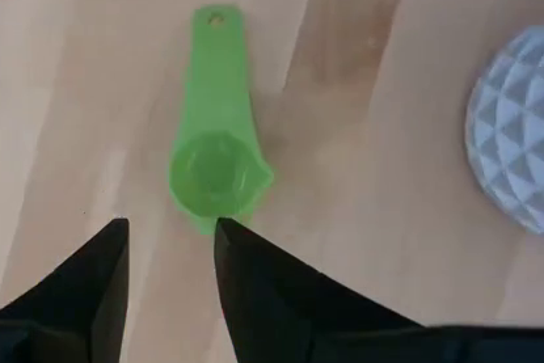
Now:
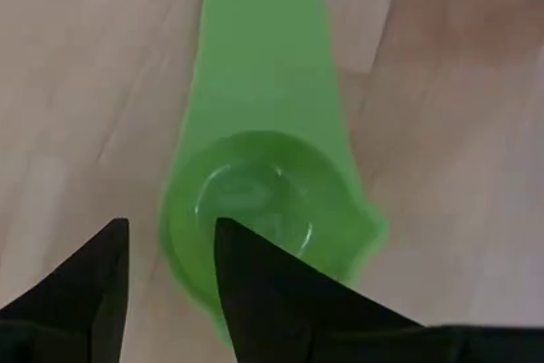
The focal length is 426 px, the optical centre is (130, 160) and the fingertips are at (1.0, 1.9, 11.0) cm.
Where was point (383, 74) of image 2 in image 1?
[288, 95]
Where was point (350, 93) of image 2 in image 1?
[268, 106]
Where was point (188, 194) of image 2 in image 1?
[182, 166]
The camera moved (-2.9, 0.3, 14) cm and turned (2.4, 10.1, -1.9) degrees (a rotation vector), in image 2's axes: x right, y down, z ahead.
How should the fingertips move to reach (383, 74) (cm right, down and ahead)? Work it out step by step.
Same point in image 1: (288, 95)
Lens distortion: small
Without the rotation = (288, 95) rotated by (-2.4, -10.1, 1.9) degrees = (208, 120)
Disparity in x = 208 − 383 = -175 px
Pixels from centre = 208 − 130 = 78 px
Depth = (focal length × move right − pixels from centre × move ahead) ÷ disparity = (426 × (-2.9) − 78 × 14) ÷ (-175) = (-1235.4 − 1092) ÷ (-175) = -2327.4 ÷ (-175) = 13.3 cm
Right of the camera = (x − centre x) × depth ÷ focal length = (383 − 130) × 13.3 ÷ 426 = 7.9 cm
Down from the camera = (y − centre y) × depth ÷ focal length = (74 − 160) × 13.3 ÷ 426 = -2.7 cm
From the fingertips = (right, down, depth) − fingertips = (7.9, -2.7, 13.3) − (1.0, 1.9, 11.0) = (6.9, -4.6, 2.3) cm
If I closed now, would that point be between the fingertips? no
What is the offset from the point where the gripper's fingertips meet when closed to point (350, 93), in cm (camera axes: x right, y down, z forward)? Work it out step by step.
Same point in image 1: (268, 106)
Lens distortion: small
Without the rotation = (268, 106) rotated by (-2.4, -10.1, 1.9) degrees = (190, 129)
Disparity in x = 190 − 350 = -160 px
Pixels from centre = 190 − 130 = 60 px
Depth = (focal length × move right − pixels from centre × move ahead) ÷ disparity = (426 × (-2.9) − 60 × 14) ÷ (-160) = (-1235.4 − 840) ÷ (-160) = -2075.4 ÷ (-160) = 13.0 cm
Right of the camera = (x − centre x) × depth ÷ focal length = (350 − 130) × 13.0 ÷ 426 = 6.7 cm
Down from the camera = (y − centre y) × depth ÷ focal length = (93 − 160) × 13.0 ÷ 426 = -2.0 cm
From the fingertips = (right, down, depth) − fingertips = (6.7, -2.0, 13.0) − (1.0, 1.9, 11.0) = (5.7, -3.9, 2.0) cm
If I closed now, would that point be between the fingertips? no
